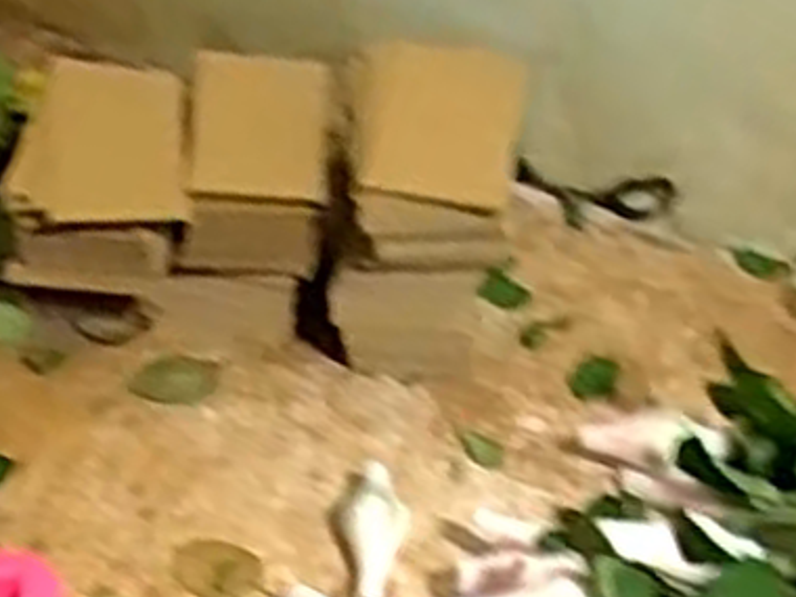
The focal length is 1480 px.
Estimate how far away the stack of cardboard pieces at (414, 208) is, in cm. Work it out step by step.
Edges: (439, 43), (405, 378)
Physical span ≈ 20.4 cm
Apparent span = sqrt((439 - 405)^2 + (378 - 43)^2) = 337 px
Depth = focal length * physical span / apparent span = 1480 * 20.4 / 337 = 89.6 cm
